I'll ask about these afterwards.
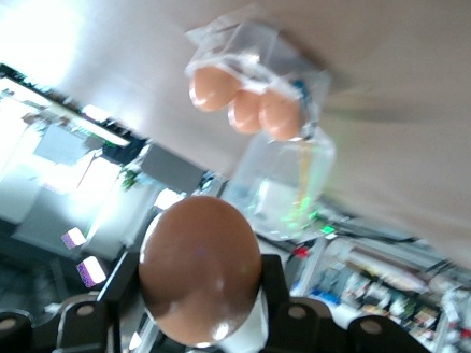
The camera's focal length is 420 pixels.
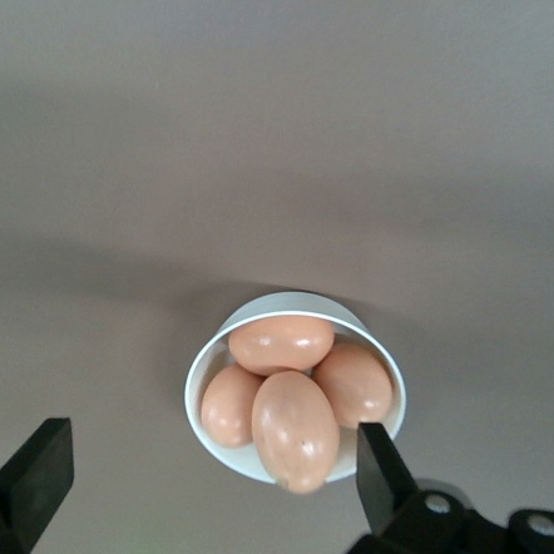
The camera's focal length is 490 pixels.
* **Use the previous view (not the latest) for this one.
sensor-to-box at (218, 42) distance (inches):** 12.8
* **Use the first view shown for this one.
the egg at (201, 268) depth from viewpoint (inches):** 5.8
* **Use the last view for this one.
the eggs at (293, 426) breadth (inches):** 1.7
